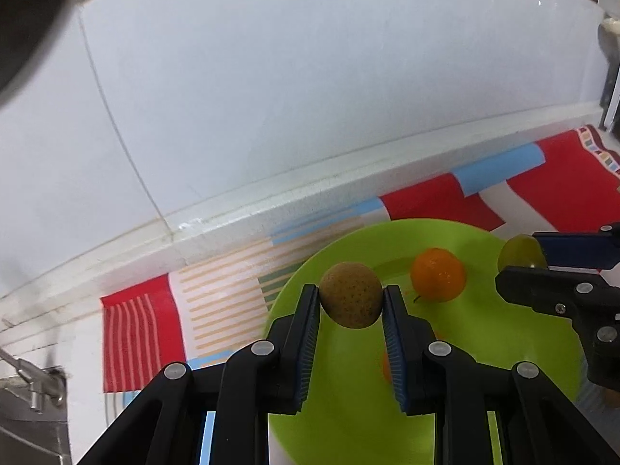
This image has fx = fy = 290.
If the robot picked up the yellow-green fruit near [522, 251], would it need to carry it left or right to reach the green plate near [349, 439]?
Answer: left
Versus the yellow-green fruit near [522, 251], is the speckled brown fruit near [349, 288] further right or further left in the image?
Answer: left
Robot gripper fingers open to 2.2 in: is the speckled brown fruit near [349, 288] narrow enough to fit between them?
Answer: yes
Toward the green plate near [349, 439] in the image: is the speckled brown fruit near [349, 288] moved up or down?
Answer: down
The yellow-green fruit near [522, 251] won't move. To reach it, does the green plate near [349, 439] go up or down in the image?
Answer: up
